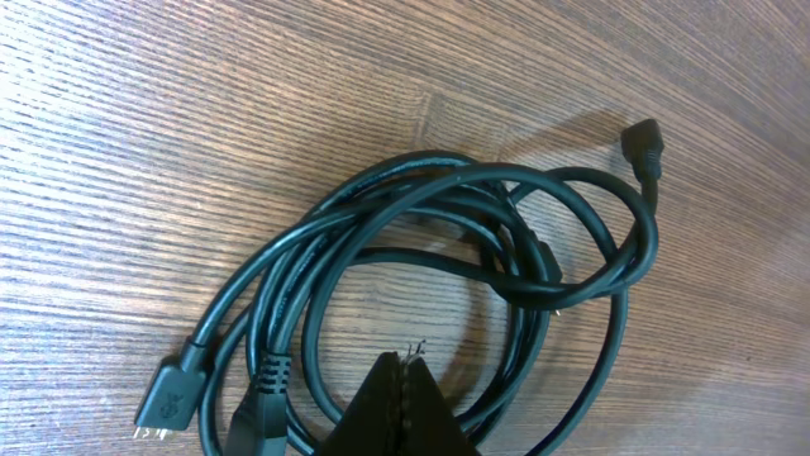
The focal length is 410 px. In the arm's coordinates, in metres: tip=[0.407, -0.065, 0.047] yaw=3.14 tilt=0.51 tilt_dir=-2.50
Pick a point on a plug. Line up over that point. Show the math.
Plug: at (642, 141)
Going straight down, the gripper lands at: (335, 296)
Gap right in the picture ≈ 0.131 m
Gap up in the picture ≈ 0.059 m
Picture right, in the arm's axes = (cos(yaw), sin(yaw)) = (cos(3.14), sin(3.14)) = (-1.000, 0.002)
Picture up, in the arm's axes = (-sin(yaw), cos(yaw)) = (-0.002, -1.000)
Move = gap right × picture right + gap up × picture up = 0.131 × (-1.000, 0.002) + 0.059 × (-0.002, -1.000) = (-0.131, -0.059) m
Goal = tip + move = (0.407, -0.065) + (-0.131, -0.059) = (0.276, -0.124) m
Length of the move = √((-0.131)² + (-0.059)²) = 0.144 m
Lined up before moving (within 0.02 m)? 0.144 ≥ 0.02, so no
